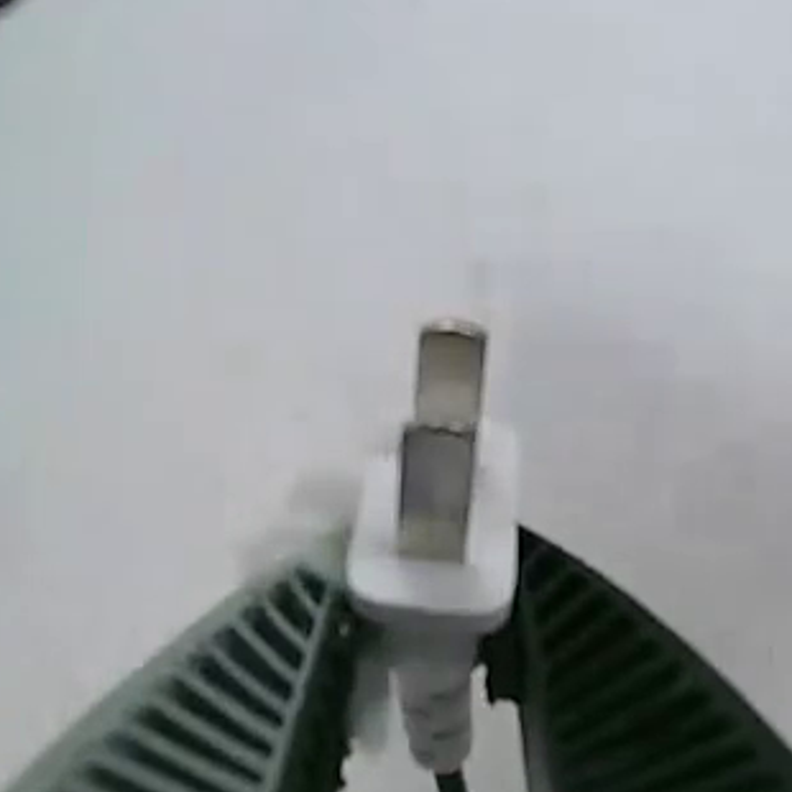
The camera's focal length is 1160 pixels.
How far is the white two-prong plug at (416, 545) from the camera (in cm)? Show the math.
Actual size ≈ 1.7 cm
Edge pixels: (354, 543), (515, 550)
Apparent size = sqrt((515 - 354)^2 + (550 - 543)^2) = 161 px
Depth = focal length * actual size / apparent size = 1160 * 1.7 / 161 = 12.2 cm
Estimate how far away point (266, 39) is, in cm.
33.7
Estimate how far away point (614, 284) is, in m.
0.281
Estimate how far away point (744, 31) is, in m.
0.314
